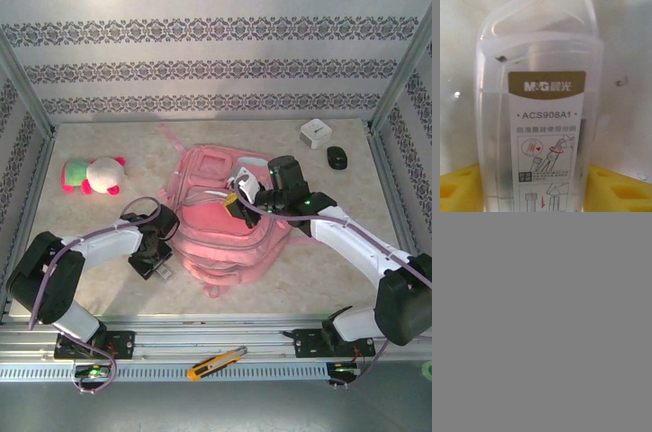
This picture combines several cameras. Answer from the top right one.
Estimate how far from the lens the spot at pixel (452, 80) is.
That's 0.072 m.

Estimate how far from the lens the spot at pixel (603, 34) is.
That's 0.072 m.

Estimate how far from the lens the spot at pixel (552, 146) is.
That's 0.069 m.

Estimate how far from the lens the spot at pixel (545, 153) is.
That's 0.069 m.

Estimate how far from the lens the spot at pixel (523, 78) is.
That's 0.060 m.

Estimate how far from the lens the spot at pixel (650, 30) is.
That's 0.073 m.

